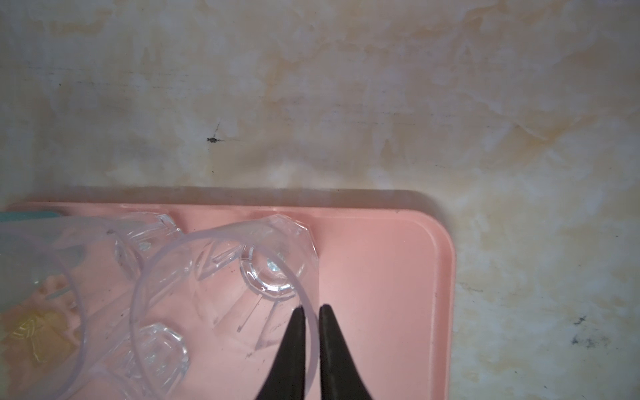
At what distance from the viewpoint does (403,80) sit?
0.168m

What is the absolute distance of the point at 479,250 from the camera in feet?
0.564

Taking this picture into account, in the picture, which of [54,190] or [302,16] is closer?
[302,16]

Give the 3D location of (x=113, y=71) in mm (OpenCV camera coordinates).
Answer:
(-164, -92, 186)

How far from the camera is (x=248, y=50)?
176mm

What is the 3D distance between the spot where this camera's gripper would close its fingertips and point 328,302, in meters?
0.095

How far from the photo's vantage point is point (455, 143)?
6.61 inches

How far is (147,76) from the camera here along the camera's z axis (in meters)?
0.184

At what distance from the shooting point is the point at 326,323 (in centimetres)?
8.0

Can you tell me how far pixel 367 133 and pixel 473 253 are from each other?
0.391ft

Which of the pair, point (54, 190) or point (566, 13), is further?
point (54, 190)

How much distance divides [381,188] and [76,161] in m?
0.260

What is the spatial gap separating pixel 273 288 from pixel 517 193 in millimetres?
198

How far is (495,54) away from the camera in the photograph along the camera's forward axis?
16.2 cm

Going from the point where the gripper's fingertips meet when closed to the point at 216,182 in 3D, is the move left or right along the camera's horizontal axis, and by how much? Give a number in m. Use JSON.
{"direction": "left", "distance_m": 0.077}

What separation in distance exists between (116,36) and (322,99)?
0.176 m

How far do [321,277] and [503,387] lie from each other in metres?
0.166

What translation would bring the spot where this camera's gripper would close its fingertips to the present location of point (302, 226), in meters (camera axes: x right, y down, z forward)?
(-0.006, -0.023, 0.084)

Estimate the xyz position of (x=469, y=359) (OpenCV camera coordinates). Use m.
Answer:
(0.126, 0.127, 0.179)

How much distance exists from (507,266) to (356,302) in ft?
0.387

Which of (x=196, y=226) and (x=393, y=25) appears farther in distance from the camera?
(x=196, y=226)

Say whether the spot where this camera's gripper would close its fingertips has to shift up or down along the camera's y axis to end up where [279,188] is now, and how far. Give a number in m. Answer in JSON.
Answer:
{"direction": "up", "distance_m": 0.052}

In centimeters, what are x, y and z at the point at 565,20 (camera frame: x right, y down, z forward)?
(17.8, -11.1, 15.6)

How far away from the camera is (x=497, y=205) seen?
169mm

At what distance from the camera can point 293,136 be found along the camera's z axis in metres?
0.178
